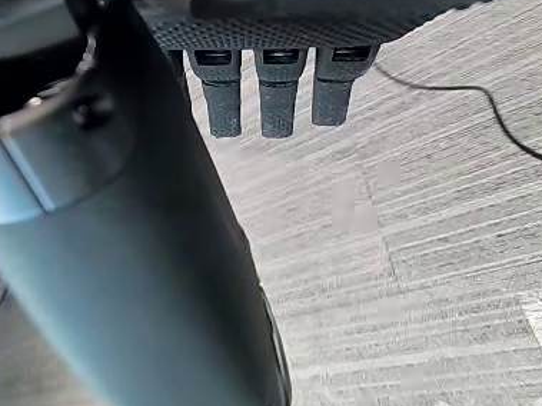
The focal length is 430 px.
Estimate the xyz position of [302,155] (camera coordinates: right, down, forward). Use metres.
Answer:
(0.052, -0.084, 0.744)

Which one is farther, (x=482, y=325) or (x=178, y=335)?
(x=482, y=325)

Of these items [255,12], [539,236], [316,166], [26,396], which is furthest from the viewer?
[26,396]

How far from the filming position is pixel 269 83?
0.141 m

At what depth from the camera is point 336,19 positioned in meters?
0.066

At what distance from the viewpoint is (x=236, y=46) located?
0.085 metres

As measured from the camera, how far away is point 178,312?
6.2cm

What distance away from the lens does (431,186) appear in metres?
0.626

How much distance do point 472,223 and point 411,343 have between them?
7.23 inches

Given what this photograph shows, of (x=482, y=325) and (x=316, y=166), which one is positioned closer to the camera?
(x=482, y=325)

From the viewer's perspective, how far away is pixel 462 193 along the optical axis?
23.72 inches

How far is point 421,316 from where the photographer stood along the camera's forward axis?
0.616 m

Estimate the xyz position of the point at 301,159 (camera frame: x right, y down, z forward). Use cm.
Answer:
(5.0, -7.6, 74.5)

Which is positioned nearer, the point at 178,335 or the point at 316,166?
the point at 178,335

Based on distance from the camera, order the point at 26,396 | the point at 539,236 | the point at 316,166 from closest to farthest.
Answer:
1. the point at 539,236
2. the point at 316,166
3. the point at 26,396

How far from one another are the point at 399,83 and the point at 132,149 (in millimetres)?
674

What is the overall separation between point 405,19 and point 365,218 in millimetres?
619

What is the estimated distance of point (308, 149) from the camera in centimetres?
73.9

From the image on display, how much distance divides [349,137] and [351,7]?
2.146 feet

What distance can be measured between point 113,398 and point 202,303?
0.068 ft

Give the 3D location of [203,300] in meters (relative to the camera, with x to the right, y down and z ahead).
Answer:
(-0.010, 0.014, 0.064)

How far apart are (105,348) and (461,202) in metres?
0.610

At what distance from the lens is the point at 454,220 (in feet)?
1.984
